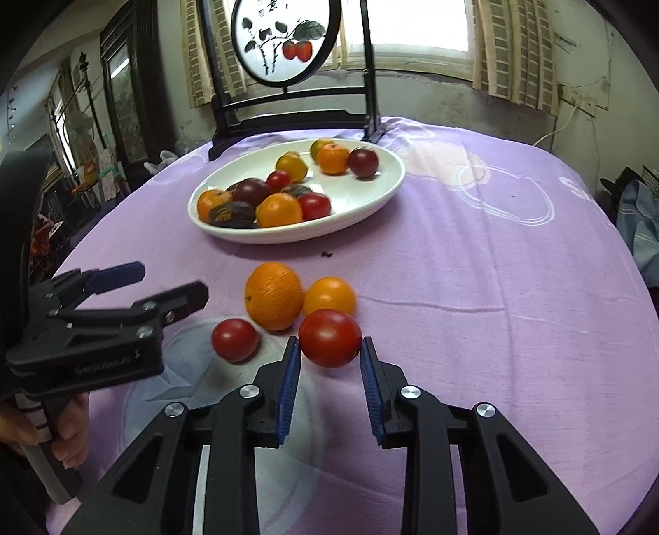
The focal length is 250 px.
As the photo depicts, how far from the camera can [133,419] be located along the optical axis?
0.400ft

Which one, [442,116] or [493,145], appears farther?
[442,116]

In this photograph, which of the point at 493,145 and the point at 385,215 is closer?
the point at 385,215

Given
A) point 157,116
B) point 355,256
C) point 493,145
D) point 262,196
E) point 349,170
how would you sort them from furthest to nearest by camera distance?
point 157,116 → point 493,145 → point 349,170 → point 262,196 → point 355,256

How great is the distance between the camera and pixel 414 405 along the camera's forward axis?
7.0cm

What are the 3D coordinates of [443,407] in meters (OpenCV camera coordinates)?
(0.035, 0.040, 0.067)

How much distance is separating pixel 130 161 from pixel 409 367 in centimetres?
202.0

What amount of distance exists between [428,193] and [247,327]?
0.24 m

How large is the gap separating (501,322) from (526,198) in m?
0.21

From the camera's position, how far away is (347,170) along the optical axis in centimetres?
31.3

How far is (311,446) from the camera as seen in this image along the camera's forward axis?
11.6 centimetres

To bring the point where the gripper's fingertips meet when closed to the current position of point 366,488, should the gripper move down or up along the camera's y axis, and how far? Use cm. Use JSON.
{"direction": "down", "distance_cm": 7.0}

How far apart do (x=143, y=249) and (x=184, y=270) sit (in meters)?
0.11

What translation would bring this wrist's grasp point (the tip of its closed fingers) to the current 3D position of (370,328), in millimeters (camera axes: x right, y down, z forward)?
(25, -5, 35)

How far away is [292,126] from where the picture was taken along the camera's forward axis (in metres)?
0.44

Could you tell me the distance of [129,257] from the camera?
0.25 m

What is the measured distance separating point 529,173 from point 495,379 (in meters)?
0.35

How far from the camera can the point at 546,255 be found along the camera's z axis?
0.18m

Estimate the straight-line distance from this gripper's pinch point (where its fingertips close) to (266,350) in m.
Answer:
0.05

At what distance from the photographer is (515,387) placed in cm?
11.8

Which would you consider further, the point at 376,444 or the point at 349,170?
the point at 349,170

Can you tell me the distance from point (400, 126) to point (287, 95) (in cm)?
23.8

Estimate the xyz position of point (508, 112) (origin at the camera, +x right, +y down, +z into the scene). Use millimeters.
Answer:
(690, -653, 638)

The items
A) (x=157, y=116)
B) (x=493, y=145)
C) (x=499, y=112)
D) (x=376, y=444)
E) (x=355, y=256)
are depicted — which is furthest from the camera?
(x=157, y=116)

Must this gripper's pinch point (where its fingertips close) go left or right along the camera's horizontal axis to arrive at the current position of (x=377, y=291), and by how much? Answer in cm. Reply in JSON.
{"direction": "right", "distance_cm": 3.4}

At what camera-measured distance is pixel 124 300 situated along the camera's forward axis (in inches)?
8.08

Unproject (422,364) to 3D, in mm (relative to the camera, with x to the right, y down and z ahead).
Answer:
(56, 51, 143)
